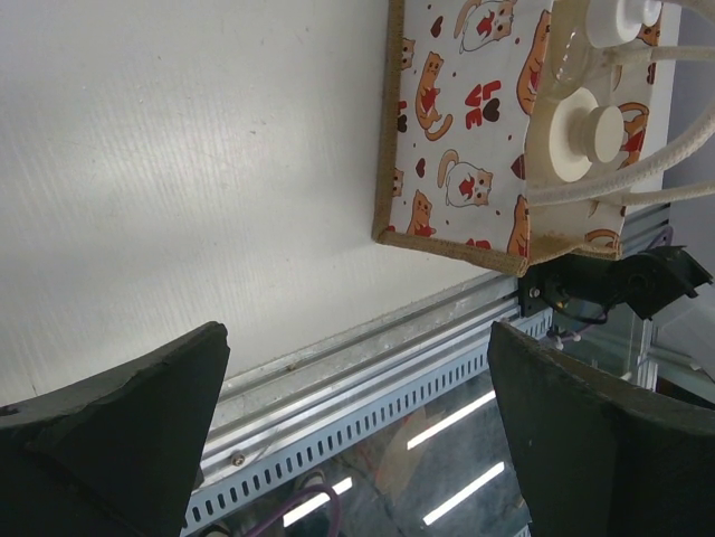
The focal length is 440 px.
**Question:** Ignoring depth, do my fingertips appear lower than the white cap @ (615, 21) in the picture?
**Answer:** yes

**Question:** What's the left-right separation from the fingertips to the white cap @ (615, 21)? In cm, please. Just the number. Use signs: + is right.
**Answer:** 14.2

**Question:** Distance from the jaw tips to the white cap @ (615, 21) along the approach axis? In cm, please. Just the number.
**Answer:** 18.4

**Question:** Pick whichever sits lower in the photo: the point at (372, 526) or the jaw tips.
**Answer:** the point at (372, 526)

